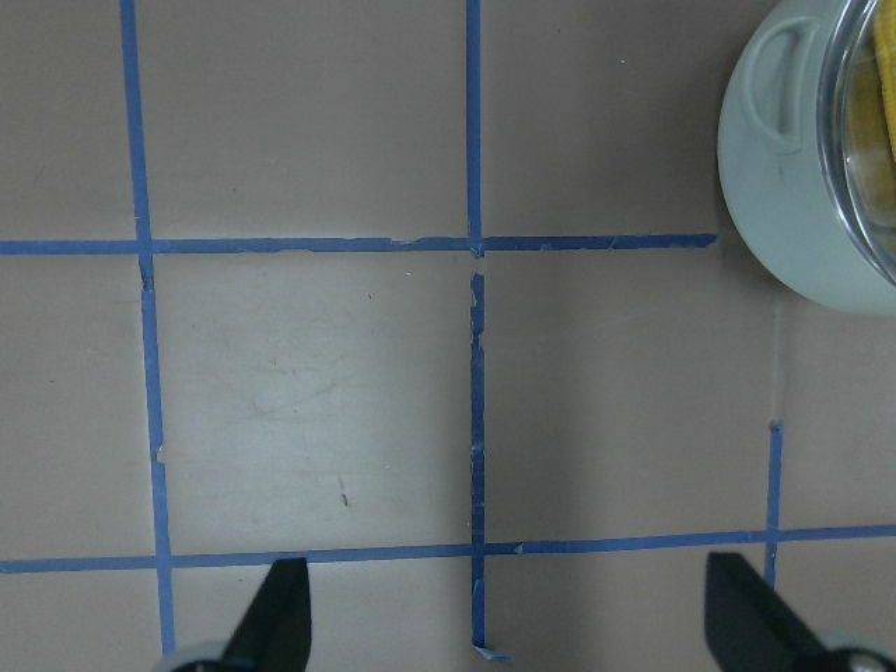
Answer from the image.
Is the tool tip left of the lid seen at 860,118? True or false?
True.
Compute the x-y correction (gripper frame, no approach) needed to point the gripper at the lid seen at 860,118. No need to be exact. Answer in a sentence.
In gripper coordinates, pointing the fingers straight at the lid seen at 860,118 calls for a shift of 26 cm to the right and 18 cm up.
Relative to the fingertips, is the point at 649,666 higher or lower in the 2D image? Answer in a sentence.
In the 2D image, the point at 649,666 appears lower than the fingertips.
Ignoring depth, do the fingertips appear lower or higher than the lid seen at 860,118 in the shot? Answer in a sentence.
In the shot, the fingertips appear lower than the lid seen at 860,118.
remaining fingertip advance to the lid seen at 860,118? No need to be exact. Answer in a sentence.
The lid seen at 860,118 lies ahead of the gripper tips, along the gripper axis, by 29 cm.
